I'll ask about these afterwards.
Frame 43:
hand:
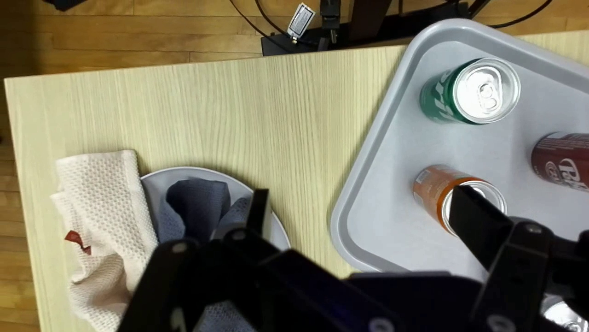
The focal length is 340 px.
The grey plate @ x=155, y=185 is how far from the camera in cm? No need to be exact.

43 cm

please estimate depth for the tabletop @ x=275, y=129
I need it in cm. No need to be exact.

41 cm

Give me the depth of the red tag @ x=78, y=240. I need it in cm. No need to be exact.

40 cm

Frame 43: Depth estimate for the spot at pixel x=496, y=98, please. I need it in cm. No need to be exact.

28 cm

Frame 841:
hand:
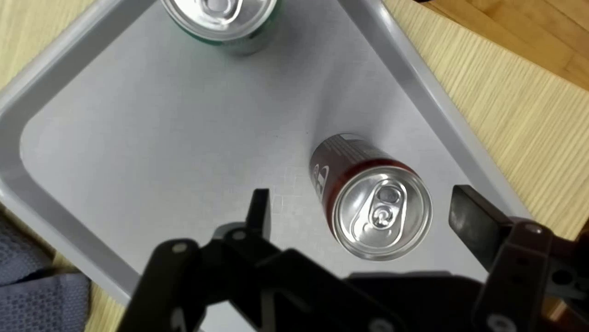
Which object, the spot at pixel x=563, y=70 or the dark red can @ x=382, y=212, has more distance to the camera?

The spot at pixel x=563, y=70

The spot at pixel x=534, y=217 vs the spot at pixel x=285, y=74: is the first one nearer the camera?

No

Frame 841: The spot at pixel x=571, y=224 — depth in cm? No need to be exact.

31 cm

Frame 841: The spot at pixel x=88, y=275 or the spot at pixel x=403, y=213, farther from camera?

The spot at pixel x=88, y=275

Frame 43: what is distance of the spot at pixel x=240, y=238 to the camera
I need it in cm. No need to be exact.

11 cm

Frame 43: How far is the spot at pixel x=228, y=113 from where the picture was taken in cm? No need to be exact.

42 cm

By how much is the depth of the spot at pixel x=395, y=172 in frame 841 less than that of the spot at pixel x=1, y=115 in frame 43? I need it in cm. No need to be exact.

107 cm

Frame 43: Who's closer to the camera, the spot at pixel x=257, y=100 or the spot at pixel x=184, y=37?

The spot at pixel x=257, y=100

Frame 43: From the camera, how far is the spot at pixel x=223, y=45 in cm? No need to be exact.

114 cm

